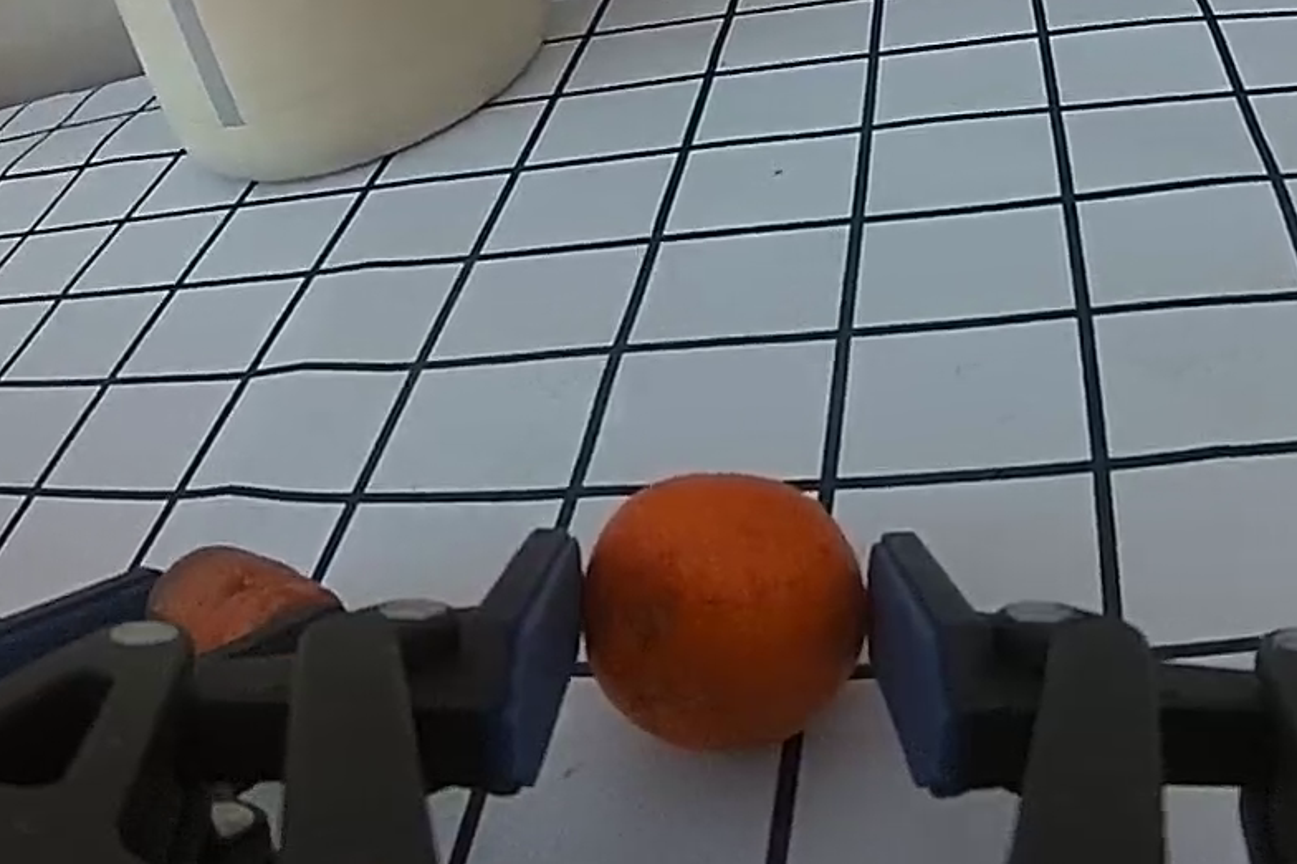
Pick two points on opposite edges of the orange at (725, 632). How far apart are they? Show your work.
Physical size: about 3.2 cm
Edge pixels: (725, 475), (725, 748)
Apparent size = 748 - 475 = 273 px
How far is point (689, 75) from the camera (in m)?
0.35
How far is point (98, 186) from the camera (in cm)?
38.9
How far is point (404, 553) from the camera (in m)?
0.22
